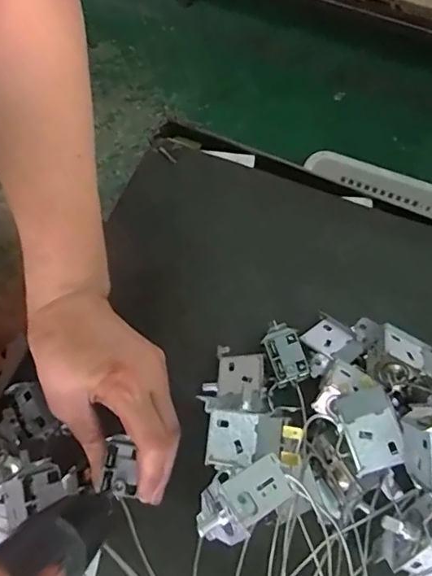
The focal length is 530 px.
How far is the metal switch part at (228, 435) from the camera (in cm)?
30.2
